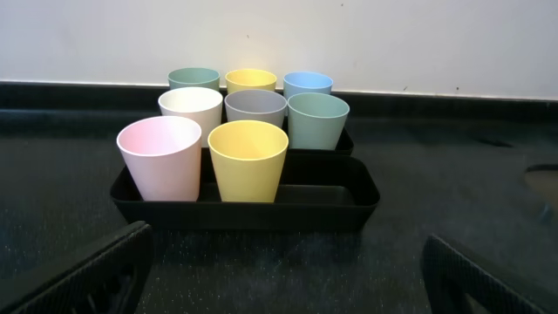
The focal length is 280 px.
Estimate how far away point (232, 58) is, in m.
0.455
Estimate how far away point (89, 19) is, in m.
0.418
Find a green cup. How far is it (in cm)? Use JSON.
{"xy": [315, 103], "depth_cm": 37.8}
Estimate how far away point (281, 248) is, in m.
0.273
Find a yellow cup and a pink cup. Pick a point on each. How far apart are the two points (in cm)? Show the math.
Yellow cup: pixel (248, 143), depth ~ 29.4 cm
Pink cup: pixel (158, 142), depth ~ 29.6 cm
Offset in the image plane ~ 9.5 cm
Depth offset = 29.6 - 29.4 = 0.2 cm
Total distance = sqrt(offset in the image plane**2 + depth offset**2) = sqrt(9.5**2 + 0.2**2) = 9.5 cm
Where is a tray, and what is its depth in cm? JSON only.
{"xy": [328, 194], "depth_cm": 33.9}
